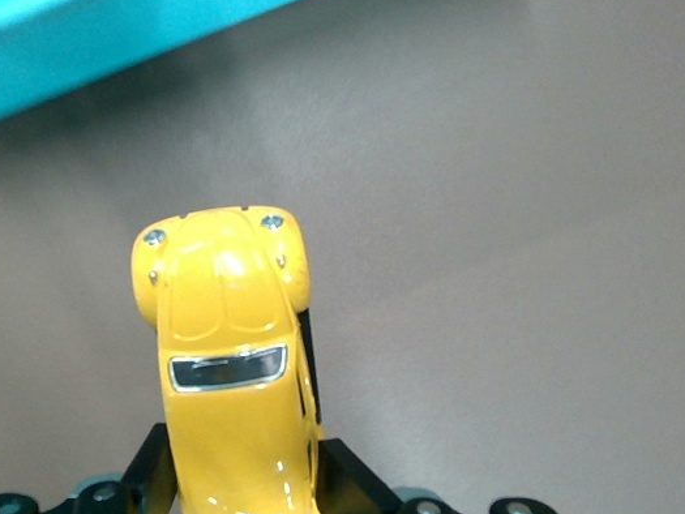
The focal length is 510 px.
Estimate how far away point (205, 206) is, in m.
0.276
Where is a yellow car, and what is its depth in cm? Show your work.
Location: (219, 274)
Edge pixels: (161, 392), (312, 367)
Size in pixels = sqrt((312 - 161)^2 + (392 - 367)^2) = 153 px
Physical size ≈ 4.0 cm
Distance from the camera = focal length * physical size / size in pixels = 510 * 4.0 / 153 = 13.3 cm
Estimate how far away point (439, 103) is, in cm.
27.3
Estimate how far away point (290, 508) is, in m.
0.136
